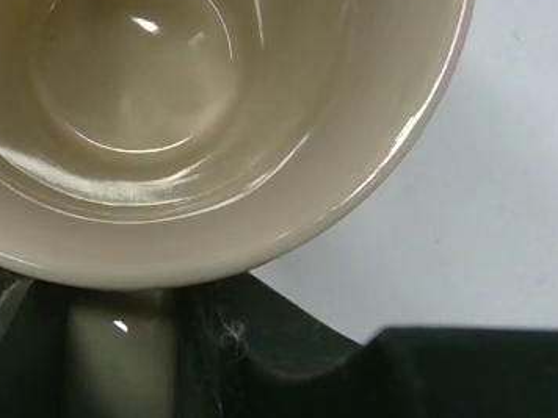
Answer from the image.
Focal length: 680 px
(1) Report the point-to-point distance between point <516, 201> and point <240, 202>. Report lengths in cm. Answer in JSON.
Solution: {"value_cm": 23.6}
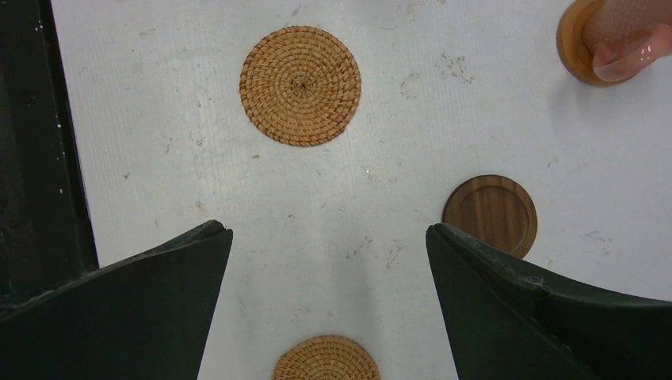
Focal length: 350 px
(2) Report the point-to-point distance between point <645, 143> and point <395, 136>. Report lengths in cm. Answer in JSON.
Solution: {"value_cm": 24.5}
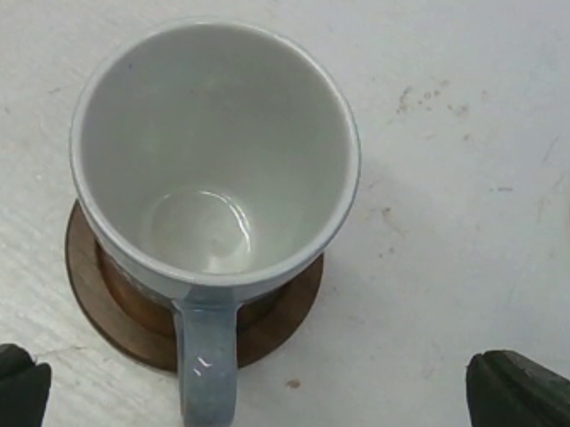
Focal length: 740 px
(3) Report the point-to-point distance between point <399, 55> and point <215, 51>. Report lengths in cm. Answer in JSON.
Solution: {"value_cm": 13.1}
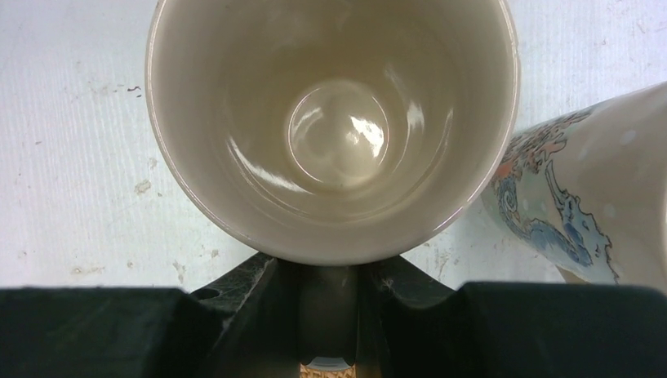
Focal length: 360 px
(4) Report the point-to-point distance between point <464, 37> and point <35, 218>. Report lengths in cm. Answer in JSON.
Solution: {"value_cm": 27.4}
